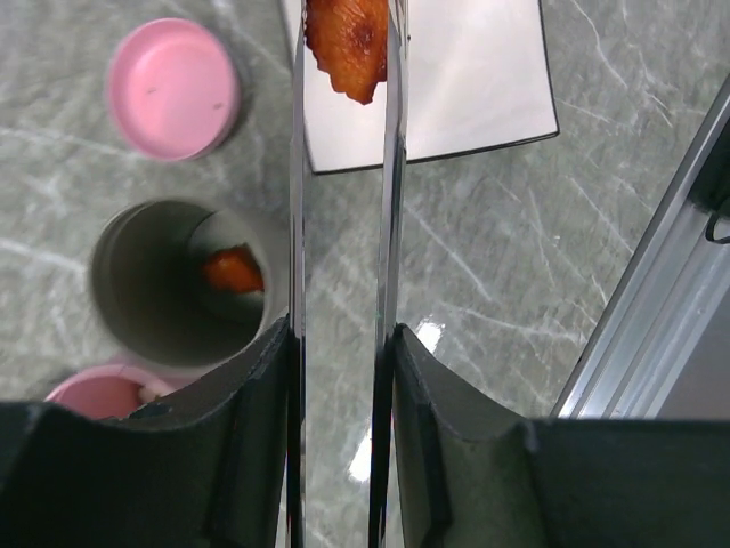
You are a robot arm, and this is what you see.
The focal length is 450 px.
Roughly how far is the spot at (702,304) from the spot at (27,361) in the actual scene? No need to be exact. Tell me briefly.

Straight line: 637 millimeters.

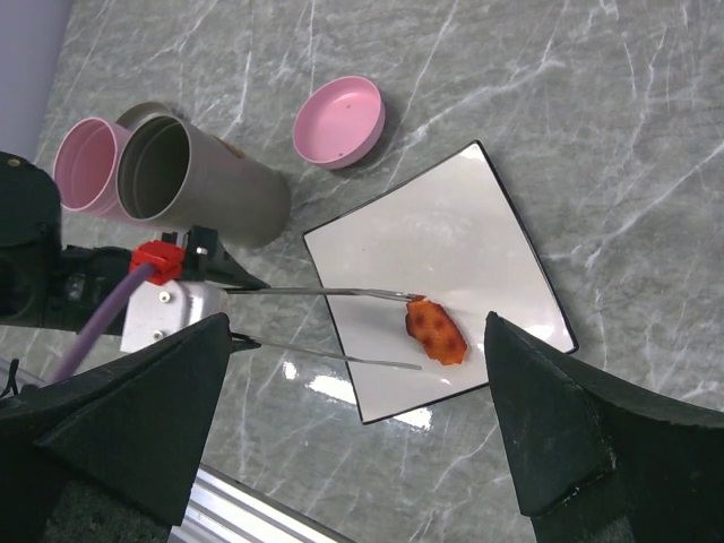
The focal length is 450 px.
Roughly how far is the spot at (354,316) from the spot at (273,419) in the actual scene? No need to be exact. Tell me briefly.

Straight line: 163 millimeters.

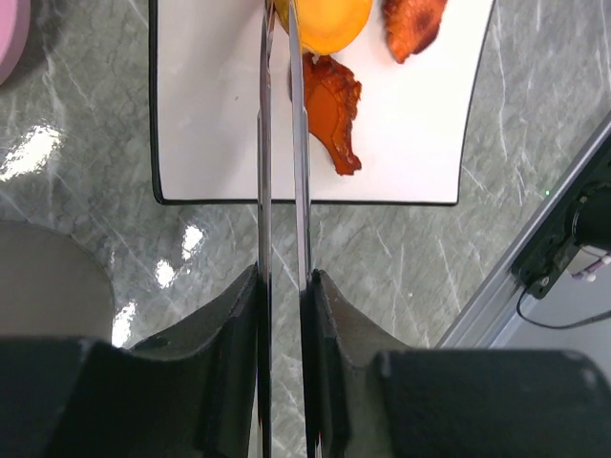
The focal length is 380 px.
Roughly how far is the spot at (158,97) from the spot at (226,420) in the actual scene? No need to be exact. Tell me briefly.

Straight line: 158 millimeters.

